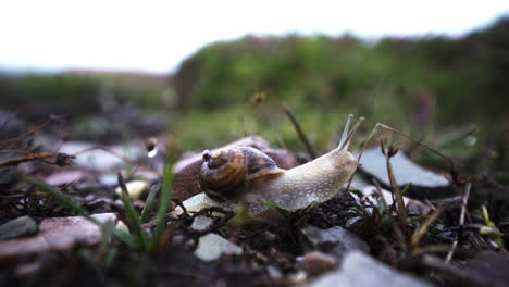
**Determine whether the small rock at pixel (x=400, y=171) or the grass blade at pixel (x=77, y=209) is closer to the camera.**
grass blade

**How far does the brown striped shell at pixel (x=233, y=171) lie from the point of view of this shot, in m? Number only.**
0.146

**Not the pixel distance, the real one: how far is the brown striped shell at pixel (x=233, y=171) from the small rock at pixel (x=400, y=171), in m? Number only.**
0.100

